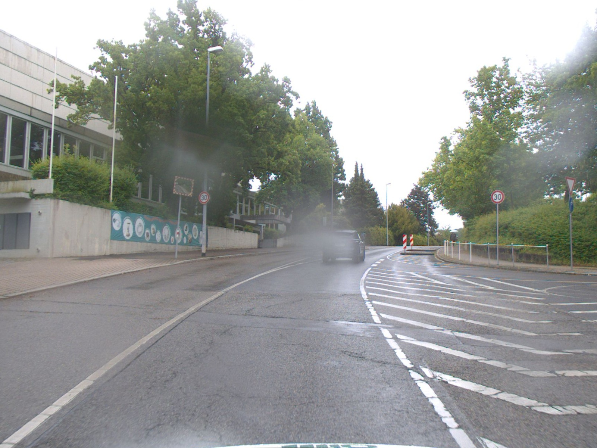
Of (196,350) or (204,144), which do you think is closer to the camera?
(196,350)

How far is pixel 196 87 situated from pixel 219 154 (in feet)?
12.2

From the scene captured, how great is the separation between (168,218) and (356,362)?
98.0ft

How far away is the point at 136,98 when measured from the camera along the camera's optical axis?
35.3 m

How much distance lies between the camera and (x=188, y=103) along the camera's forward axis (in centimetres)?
3456

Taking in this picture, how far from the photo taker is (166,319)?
9.91 meters

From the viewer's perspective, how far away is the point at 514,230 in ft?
107

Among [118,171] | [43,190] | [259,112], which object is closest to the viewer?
[43,190]

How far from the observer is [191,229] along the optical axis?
3867 centimetres

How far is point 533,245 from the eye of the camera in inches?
1185

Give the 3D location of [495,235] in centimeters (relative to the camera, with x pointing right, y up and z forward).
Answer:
(1121, -59, 3430)

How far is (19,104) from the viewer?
36.9 meters

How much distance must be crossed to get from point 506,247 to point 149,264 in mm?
18515

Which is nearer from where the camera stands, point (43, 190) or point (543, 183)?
point (43, 190)

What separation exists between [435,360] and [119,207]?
86.8ft

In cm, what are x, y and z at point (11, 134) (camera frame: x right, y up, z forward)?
(-1735, 517, 3642)

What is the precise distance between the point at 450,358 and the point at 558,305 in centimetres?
626

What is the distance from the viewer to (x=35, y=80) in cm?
4476

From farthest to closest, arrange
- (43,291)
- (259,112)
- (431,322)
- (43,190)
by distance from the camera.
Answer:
(259,112) > (43,190) > (43,291) > (431,322)

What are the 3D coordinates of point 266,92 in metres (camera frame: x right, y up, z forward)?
(-1.90, 7.53, 36.08)

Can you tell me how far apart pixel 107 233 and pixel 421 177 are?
5622 cm

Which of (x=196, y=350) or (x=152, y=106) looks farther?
(x=152, y=106)

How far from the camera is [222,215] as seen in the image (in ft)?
147
